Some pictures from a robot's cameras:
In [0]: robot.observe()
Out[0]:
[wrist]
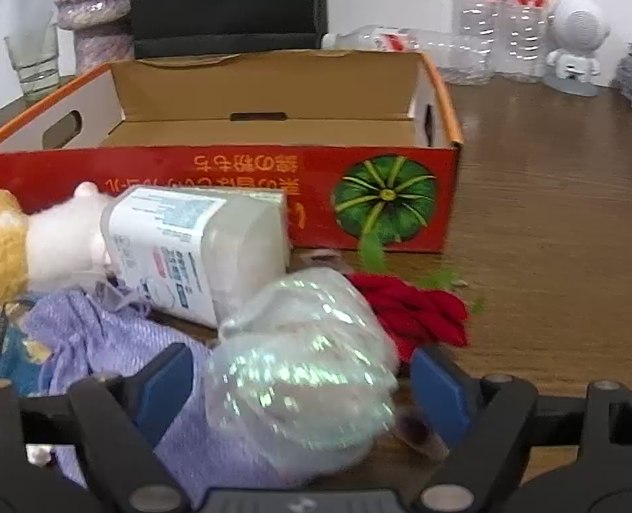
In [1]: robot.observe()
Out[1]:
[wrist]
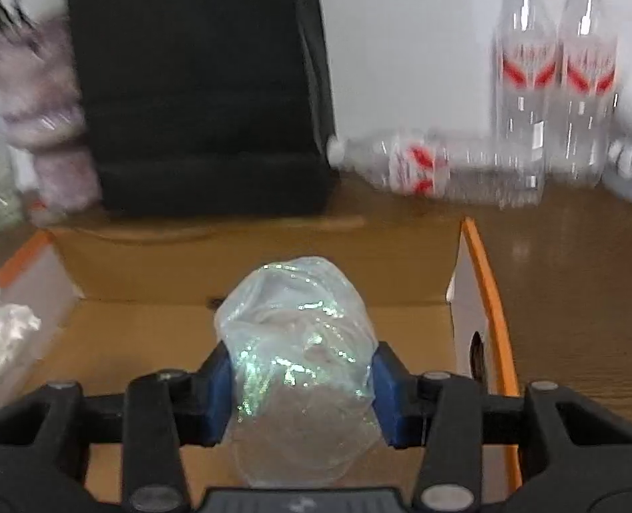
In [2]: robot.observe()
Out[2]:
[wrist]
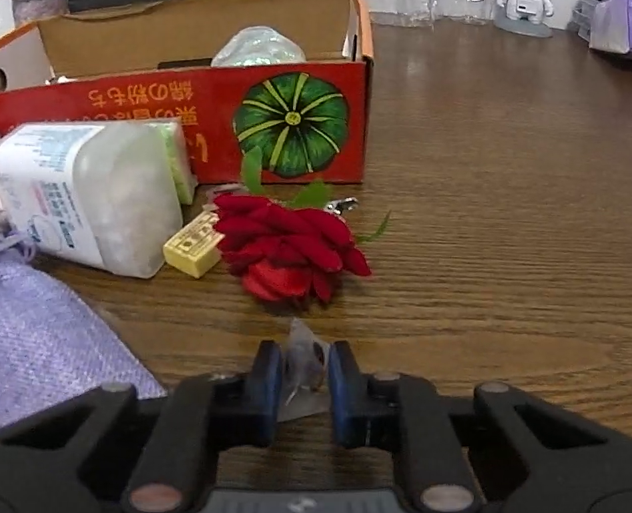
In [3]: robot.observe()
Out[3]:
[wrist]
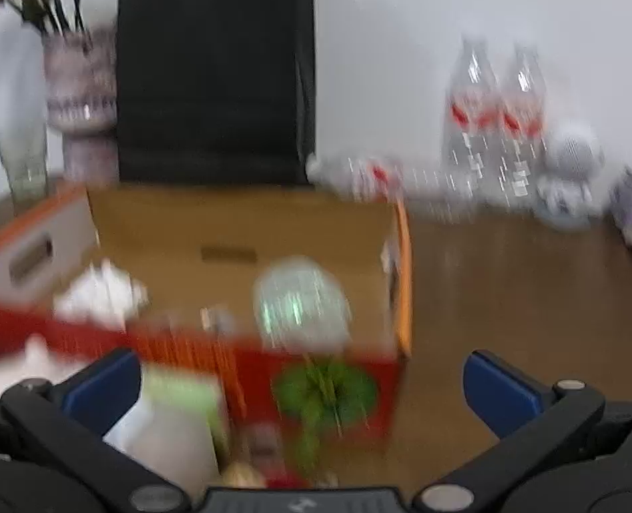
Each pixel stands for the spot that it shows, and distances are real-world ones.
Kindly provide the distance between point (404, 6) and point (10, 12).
roughly 0.703 m

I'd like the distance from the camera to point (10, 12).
The depth is 0.708 m.

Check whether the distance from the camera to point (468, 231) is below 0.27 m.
No.

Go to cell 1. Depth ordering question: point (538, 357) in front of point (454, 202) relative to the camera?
Yes.

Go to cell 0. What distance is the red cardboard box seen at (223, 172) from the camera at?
About 0.281 m.

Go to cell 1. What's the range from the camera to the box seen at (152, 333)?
About 0.372 m from the camera.

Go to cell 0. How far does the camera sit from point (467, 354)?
Point (467, 354) sits about 0.237 m away.

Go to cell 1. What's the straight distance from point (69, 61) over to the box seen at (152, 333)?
Close to 0.344 m.

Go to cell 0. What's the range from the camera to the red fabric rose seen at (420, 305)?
About 0.198 m from the camera.

